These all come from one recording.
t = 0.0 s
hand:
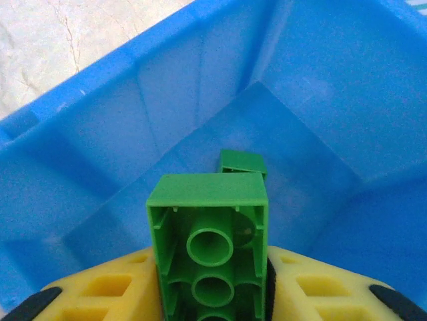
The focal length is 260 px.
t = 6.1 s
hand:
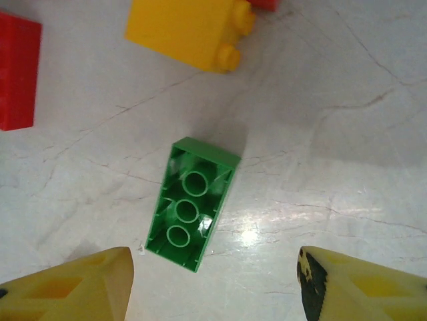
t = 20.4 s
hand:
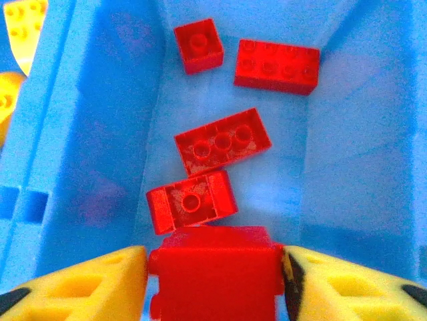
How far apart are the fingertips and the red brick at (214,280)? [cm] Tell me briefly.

About 1.1 centimetres from the red brick at (214,280).

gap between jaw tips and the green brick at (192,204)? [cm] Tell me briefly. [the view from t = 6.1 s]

roughly 4.0 centimetres

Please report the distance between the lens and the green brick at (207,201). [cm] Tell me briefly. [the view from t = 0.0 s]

Maybe 6.9 centimetres.

